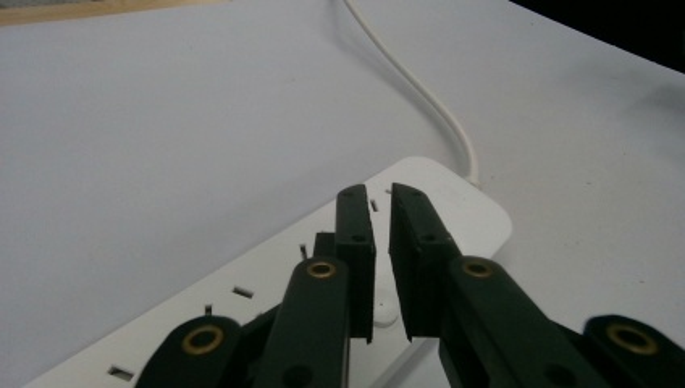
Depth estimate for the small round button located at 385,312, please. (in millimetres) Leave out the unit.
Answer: 127
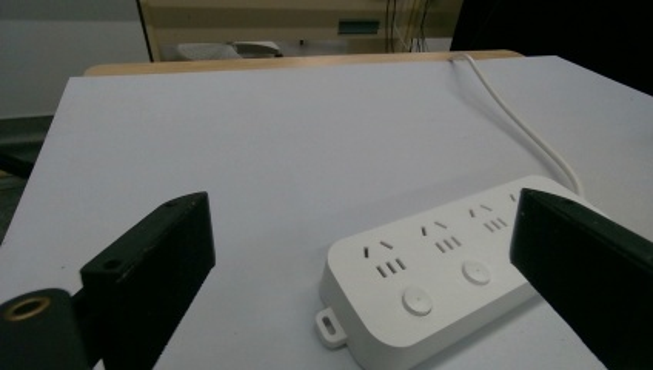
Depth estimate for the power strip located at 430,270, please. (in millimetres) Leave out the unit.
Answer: 181
